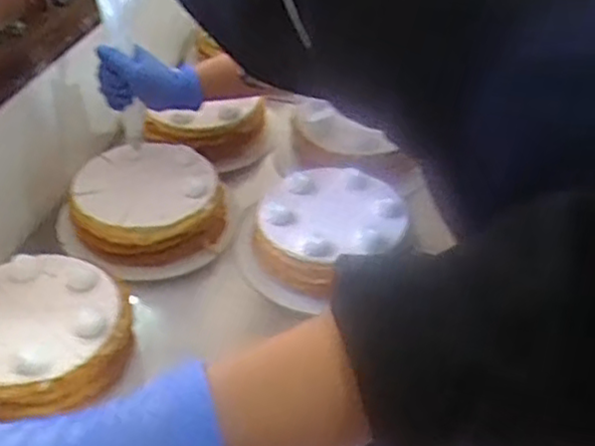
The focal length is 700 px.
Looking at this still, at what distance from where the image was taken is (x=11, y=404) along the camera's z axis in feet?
1.934

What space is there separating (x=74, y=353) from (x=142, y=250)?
0.182 meters

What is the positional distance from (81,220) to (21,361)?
0.205 metres

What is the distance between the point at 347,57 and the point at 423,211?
31.4cm

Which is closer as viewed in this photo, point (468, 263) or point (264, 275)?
point (468, 263)

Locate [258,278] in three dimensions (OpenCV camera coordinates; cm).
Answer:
(-4.1, 5.9, 74.5)

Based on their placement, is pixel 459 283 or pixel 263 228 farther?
pixel 263 228

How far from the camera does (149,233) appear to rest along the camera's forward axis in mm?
751

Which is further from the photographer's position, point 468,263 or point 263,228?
point 263,228

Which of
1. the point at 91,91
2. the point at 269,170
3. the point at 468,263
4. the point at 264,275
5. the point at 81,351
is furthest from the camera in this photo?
the point at 269,170

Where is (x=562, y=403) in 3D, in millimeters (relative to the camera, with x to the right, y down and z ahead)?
(110, 75, 296)

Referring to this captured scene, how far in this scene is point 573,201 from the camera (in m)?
0.274

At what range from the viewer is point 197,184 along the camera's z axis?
0.800m

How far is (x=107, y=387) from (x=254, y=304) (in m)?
0.185

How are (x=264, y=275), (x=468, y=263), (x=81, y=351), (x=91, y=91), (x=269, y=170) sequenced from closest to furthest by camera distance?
(x=468, y=263), (x=81, y=351), (x=264, y=275), (x=91, y=91), (x=269, y=170)

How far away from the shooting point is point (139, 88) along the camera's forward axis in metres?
0.774

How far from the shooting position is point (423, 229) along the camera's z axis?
2.450ft

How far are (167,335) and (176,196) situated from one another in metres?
0.156

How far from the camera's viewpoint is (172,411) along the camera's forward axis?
24.0cm

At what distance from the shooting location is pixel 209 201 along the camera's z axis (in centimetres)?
79.2

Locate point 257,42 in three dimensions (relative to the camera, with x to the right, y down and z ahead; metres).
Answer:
(-0.030, -0.137, 0.532)

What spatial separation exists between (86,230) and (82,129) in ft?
0.565

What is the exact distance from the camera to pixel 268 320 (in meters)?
0.734
